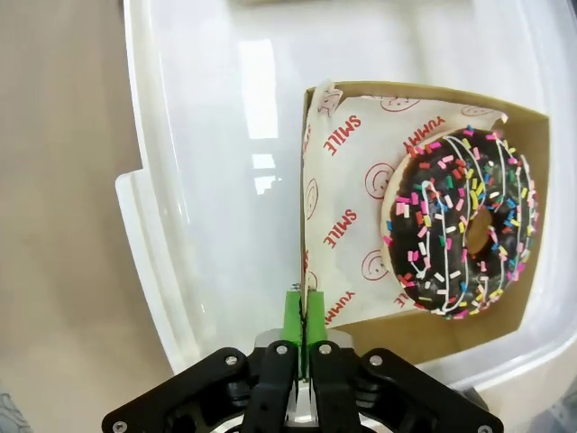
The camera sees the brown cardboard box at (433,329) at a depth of 169 mm.
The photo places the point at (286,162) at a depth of 157 mm.
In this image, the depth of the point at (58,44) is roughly 141 mm.
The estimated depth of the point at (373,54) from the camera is 145 mm.
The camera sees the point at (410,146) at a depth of 150 mm.
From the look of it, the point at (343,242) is 167 mm from the camera.
